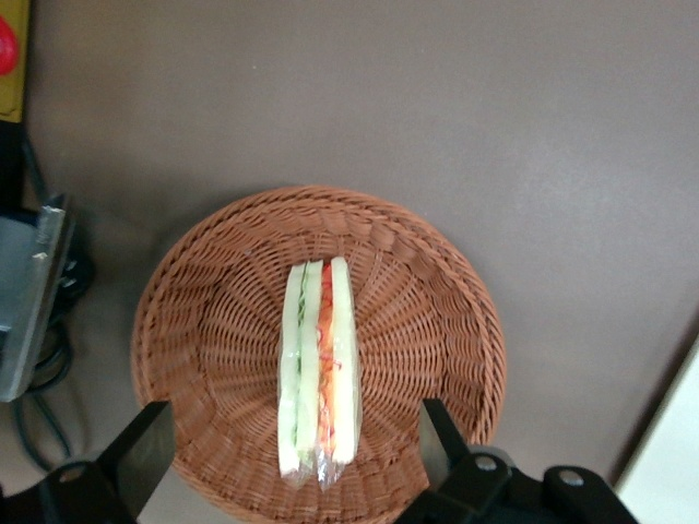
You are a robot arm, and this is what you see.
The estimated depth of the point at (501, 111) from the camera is 33.5 cm.
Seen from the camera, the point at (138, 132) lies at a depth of 35.4 cm.
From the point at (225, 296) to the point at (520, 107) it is 28.6 cm.
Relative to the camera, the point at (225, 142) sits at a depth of 35.1 cm.
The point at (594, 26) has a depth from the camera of 31.9 cm.
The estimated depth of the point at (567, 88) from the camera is 32.8 cm.
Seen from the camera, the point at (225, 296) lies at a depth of 36.2 cm.
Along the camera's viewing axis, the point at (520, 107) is 33.3 cm out.
